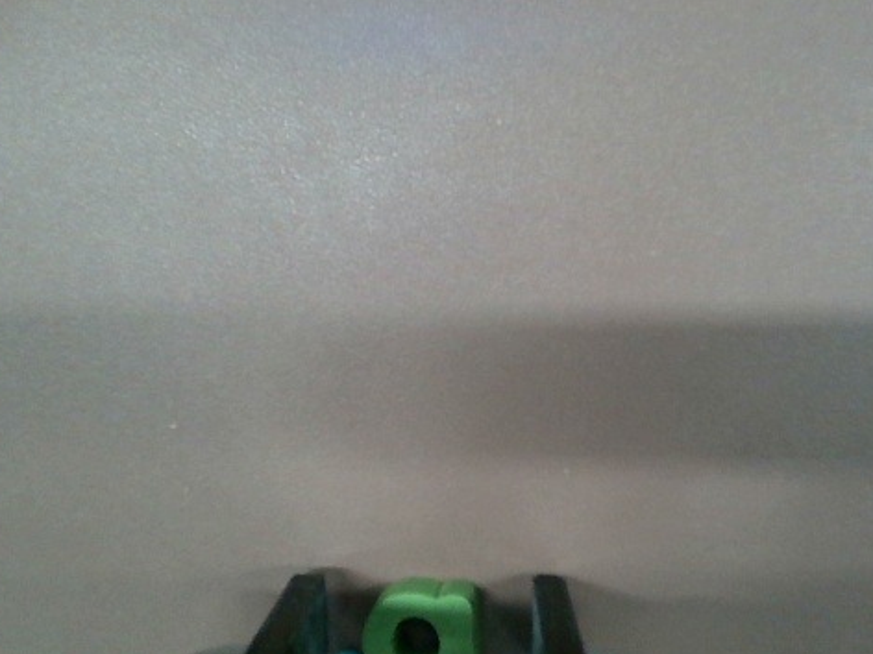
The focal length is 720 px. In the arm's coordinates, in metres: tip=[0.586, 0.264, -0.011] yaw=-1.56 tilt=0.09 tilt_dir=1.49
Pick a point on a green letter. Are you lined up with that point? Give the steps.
Green letter: pixel (428, 647)
Spot straight below the gripper: (432, 617)
Error right in the image ≈ 0.000 m
Error up in the image ≈ -0.003 m
Image right, in the arm's axes = (cos(yaw), sin(yaw)) = (cos(-1.56), sin(-1.56)) = (0.011, -1.000)
Image up, in the arm's axes = (-sin(yaw), cos(yaw)) = (1.000, 0.011)
Move = error right × image right + error up × image up = 0.000 × (0.011, -1.000) + (-0.003) × (1.000, 0.011) = (-0.003, 0.000) m
New position = tip + move = (0.586, 0.264) + (-0.003, 0.000) = (0.583, 0.264) m
Length of the move = √((-0.003)² + 0.000²) = 0.003 m
Lined up (within 0.02 m)? 0.003 < 0.02, so yes
